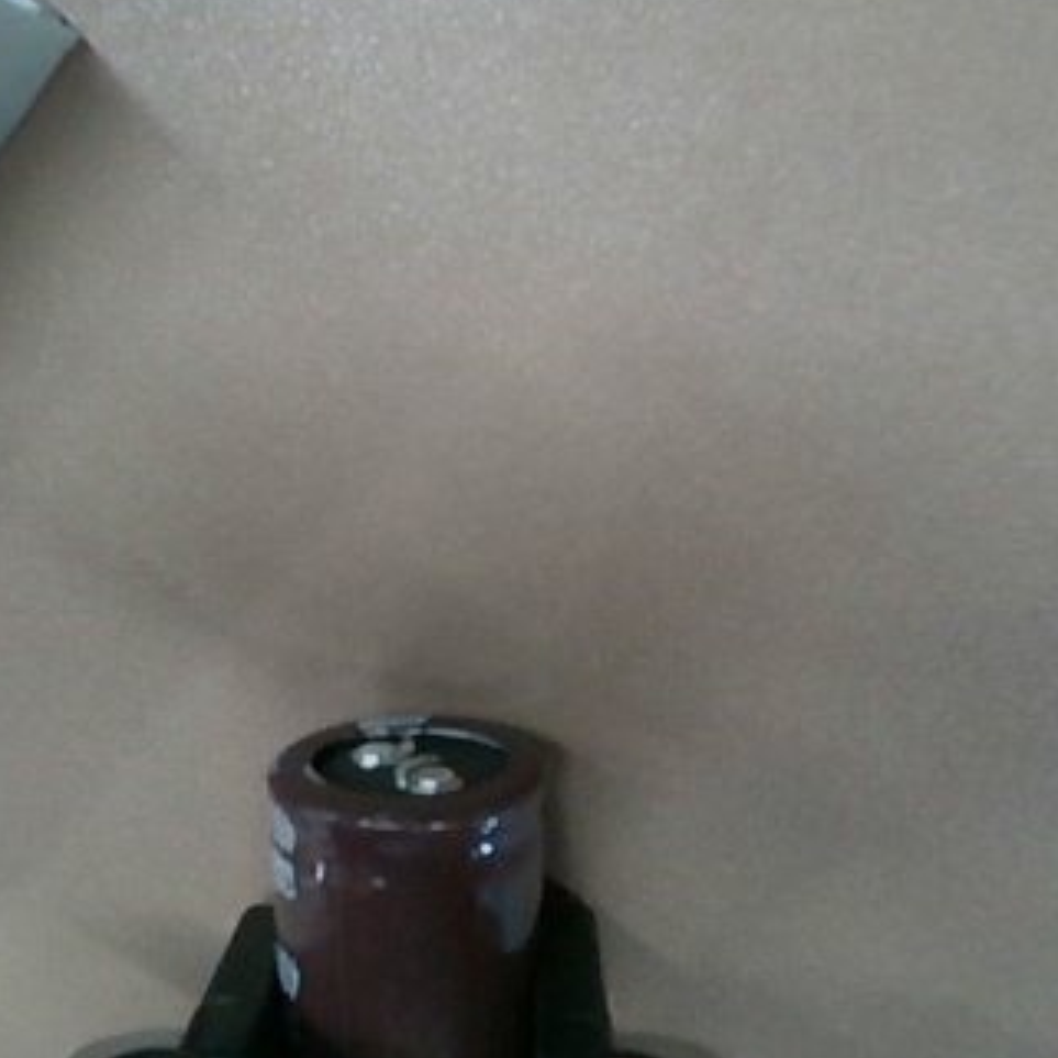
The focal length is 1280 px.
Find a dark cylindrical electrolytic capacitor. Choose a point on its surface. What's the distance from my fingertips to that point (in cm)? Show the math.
Where the fingertips would meet: pixel (414, 1027), depth ≈ 16.4 cm
Dark cylindrical electrolytic capacitor: pixel (407, 819), depth ≈ 12.7 cm
Ahead = object depth − fingertip depth = 12.7 − 16.4 = -3.7 cm
Right of the fingertips ≈ 0.2 cm
Down from the fingertips ≈ -3.5 cm
Distance = √(ahead² + right² + down²) = √((-3.7)² + 0.2² + (-3.5)²) = 5.1 cm
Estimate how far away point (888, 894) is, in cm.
15.1
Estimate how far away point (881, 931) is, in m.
0.151
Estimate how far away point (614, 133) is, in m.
0.137
